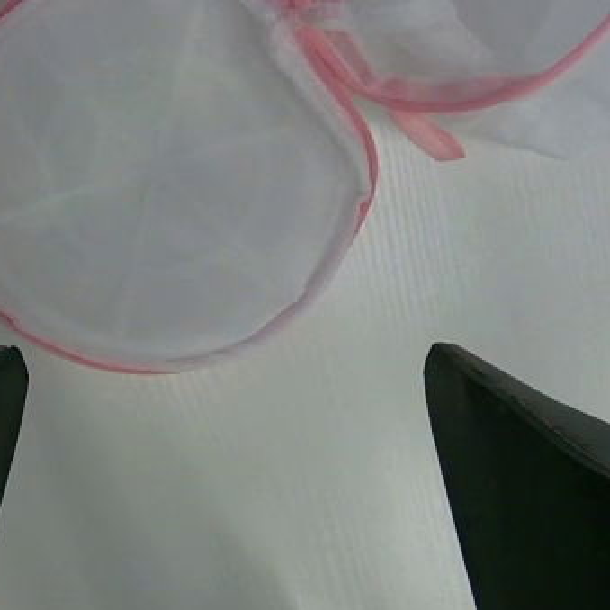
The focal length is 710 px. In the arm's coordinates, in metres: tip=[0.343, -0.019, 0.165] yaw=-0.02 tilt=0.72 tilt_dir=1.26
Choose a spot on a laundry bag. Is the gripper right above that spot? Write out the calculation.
Laundry bag: pixel (155, 175)
Where the gripper would land: (140, 256)
Gap right in the image ≈ 0.007 m
Gap up in the image ≈ 0.032 m
Image right, in the arm's axes = (cos(yaw), sin(yaw)) = (cos(-0.02), sin(-0.02)) = (1.000, -0.020)
Image up, in the arm's axes = (-sin(yaw), cos(yaw)) = (0.020, 1.000)
Move = gap right · image right + gap up · image up = 0.007 · (1.000, -0.020) + 0.032 · (0.020, 1.000) = (0.008, 0.032) m
Target = tip + move = (0.343, -0.019) + (0.008, 0.032) = (0.351, 0.013) m
Length of the move = √(0.008² + 0.032²) = 0.033 m
Lined up (within 0.02 m)? 0.033 ≥ 0.02, so no
